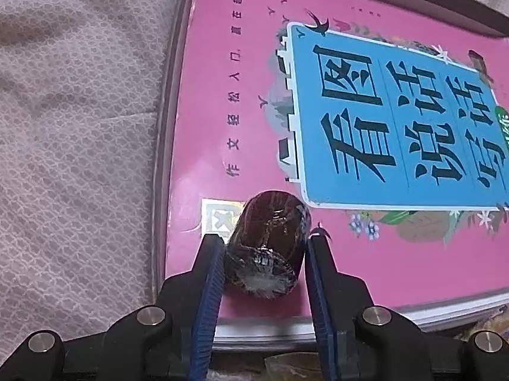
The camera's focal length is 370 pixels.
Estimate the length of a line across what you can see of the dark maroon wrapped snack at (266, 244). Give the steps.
True span ~ 3.7 cm
Edges: (255, 296), (279, 190)
Span in pixels = sqrt((279 - 255)**2 + (296 - 190)**2) = 109 px
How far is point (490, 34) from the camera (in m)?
0.28
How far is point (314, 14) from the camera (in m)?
0.22
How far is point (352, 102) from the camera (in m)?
0.20
